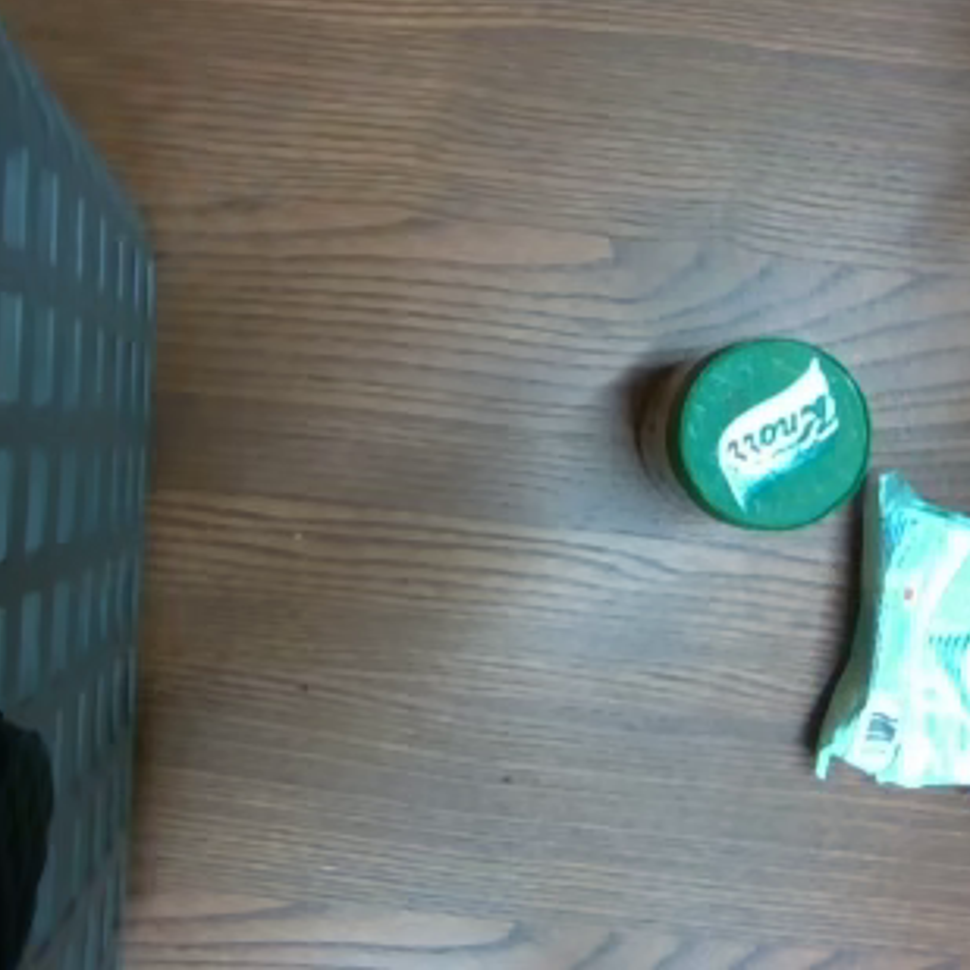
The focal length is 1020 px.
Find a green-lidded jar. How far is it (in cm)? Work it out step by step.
Location: (754, 422)
Endpoints: (754, 340), (754, 528)
Span in the image = 528 − 340 = 188 px
Physical span ≈ 6.2 cm
Distance from the camera = focal length × physical span / span in the image = 1020 × 6.2 / 188 = 33.6 cm
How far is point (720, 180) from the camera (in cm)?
43.0
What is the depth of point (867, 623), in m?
0.40
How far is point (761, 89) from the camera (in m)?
0.43
